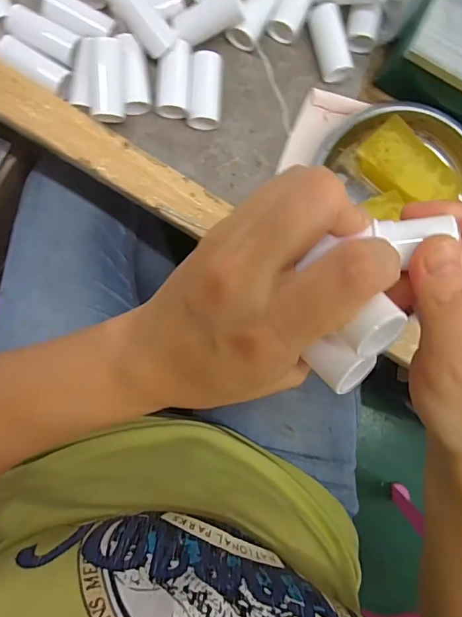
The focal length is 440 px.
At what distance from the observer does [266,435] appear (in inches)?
16.28

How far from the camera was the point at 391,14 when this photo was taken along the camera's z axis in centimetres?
29.3

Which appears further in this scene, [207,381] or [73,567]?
[73,567]

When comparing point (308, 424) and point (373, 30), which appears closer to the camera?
point (373, 30)

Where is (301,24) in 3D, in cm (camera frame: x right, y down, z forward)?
(4.9, -19.7, 29.6)

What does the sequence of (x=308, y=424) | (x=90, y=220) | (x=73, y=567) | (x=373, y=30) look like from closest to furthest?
(x=73, y=567) < (x=373, y=30) < (x=308, y=424) < (x=90, y=220)

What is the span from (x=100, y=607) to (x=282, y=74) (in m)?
0.334

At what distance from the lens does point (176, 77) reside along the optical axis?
28.4 centimetres

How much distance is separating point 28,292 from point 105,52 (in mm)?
251

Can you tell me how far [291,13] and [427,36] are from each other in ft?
0.300

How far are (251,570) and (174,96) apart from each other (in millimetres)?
295

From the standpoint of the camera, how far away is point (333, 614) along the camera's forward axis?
0.249 meters

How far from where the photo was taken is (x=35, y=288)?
429mm

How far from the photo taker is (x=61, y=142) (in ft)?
0.878

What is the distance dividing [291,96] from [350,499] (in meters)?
0.367

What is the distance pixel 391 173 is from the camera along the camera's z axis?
11.82 inches

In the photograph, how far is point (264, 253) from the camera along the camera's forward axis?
151mm

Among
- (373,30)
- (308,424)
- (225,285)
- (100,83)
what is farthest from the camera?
(308,424)

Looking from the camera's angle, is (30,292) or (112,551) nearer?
(112,551)

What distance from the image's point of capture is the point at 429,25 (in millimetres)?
269

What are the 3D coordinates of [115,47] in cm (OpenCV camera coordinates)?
(-7.3, -16.5, 26.7)

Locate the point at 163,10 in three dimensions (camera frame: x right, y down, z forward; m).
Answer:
(-0.044, -0.195, 0.276)

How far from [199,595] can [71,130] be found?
0.885 ft
